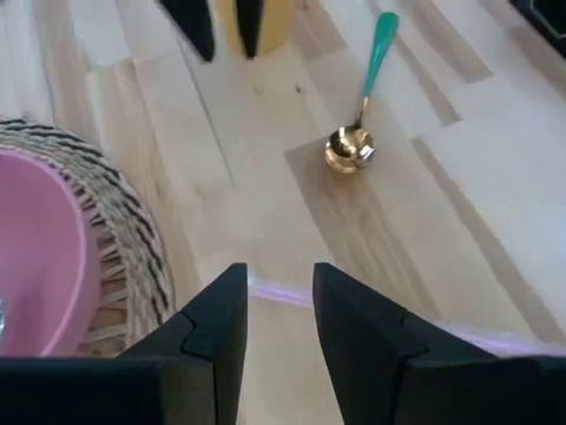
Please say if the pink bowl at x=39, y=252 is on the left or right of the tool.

left

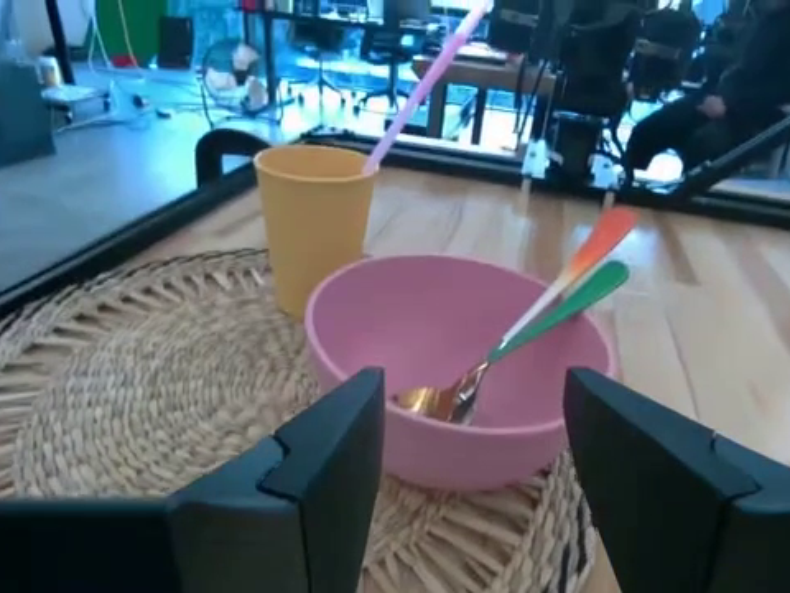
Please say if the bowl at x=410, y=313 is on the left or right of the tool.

left

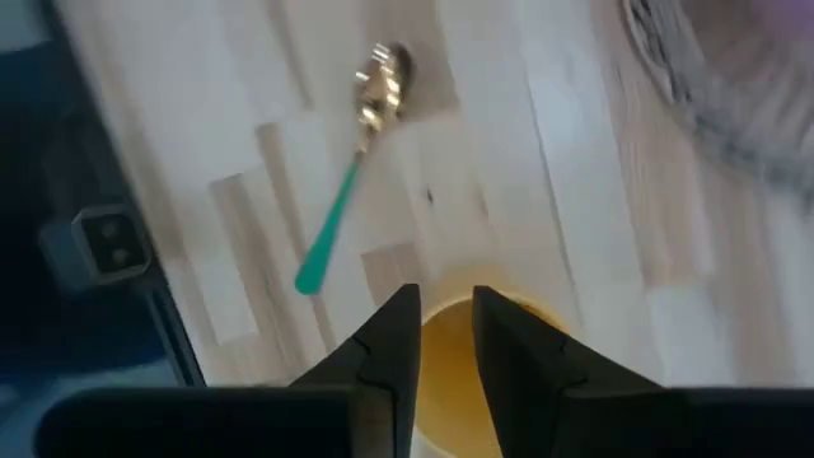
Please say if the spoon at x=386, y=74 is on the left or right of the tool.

left

